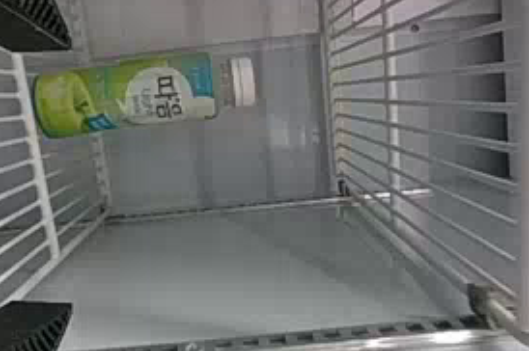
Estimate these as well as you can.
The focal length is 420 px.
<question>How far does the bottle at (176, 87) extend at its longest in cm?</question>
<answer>17.5</answer>
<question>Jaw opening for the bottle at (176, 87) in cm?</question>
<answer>5.1</answer>
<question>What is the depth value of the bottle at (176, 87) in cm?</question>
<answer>32.8</answer>
